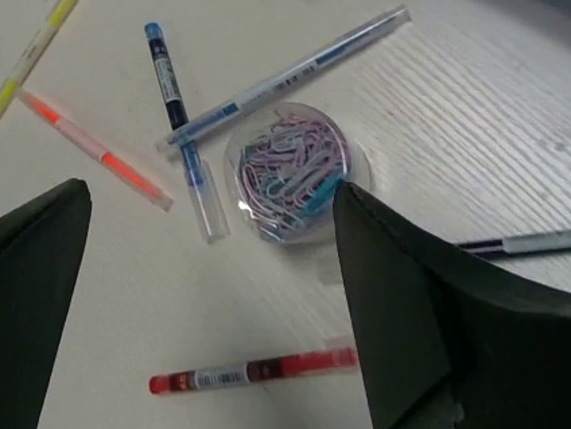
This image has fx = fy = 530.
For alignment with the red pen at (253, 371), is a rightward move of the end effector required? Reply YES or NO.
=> YES
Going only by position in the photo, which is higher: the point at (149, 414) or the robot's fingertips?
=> the robot's fingertips
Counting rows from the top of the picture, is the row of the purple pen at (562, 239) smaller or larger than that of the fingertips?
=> larger
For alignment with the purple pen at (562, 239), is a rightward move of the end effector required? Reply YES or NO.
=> YES
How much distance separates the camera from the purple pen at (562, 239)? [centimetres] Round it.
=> 22
